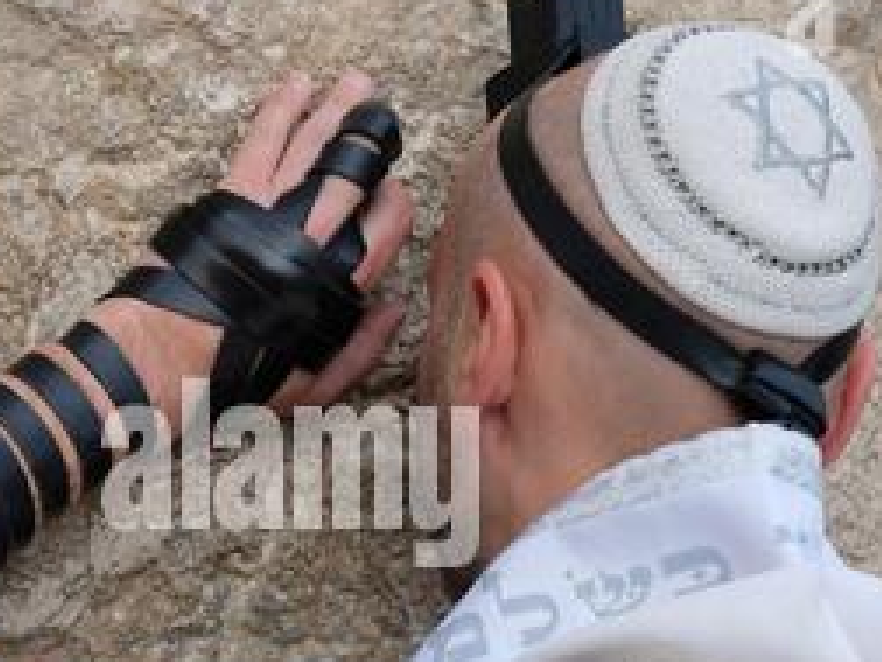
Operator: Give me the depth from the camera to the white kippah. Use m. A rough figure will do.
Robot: 1.3
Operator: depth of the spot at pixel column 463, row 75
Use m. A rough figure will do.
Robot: 1.6
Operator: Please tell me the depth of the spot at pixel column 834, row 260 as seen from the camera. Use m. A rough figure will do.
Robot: 1.4
